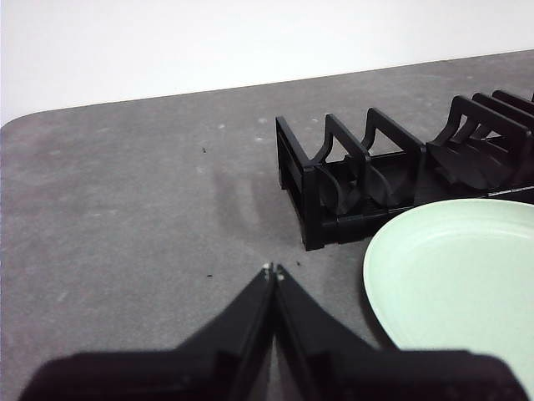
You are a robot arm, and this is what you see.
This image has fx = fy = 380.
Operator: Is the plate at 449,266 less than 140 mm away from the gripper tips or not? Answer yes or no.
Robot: No.
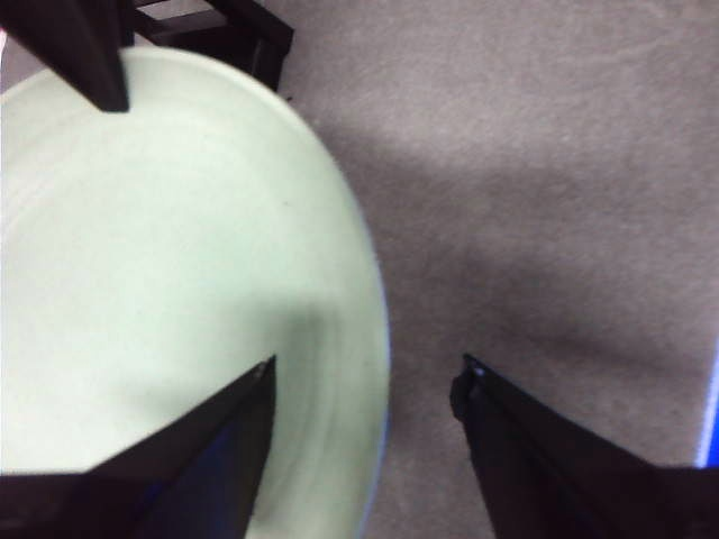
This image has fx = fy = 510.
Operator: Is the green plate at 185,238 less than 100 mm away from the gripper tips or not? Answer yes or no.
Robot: Yes.
